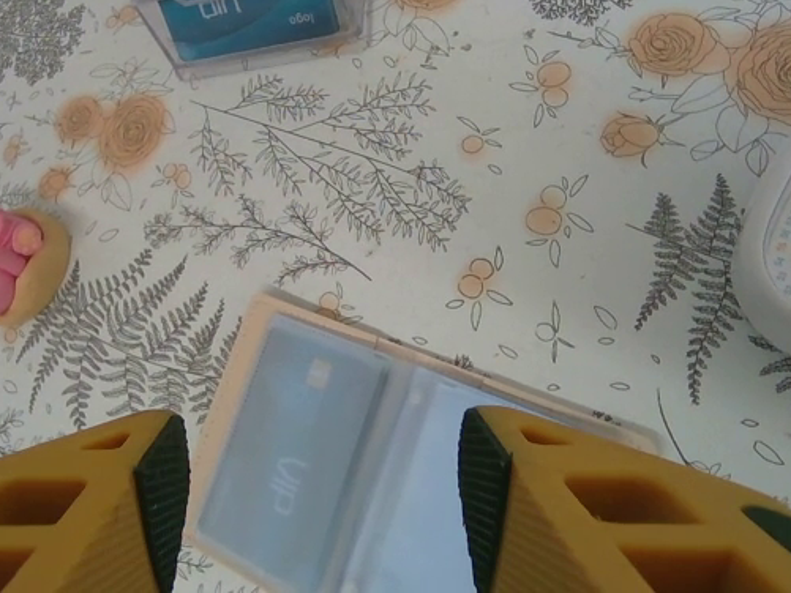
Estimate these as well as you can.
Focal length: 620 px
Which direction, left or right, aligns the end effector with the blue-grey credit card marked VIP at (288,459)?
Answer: left
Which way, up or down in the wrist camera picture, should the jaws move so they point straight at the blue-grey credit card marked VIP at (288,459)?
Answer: down
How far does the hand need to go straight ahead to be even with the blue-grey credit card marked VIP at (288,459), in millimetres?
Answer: 105
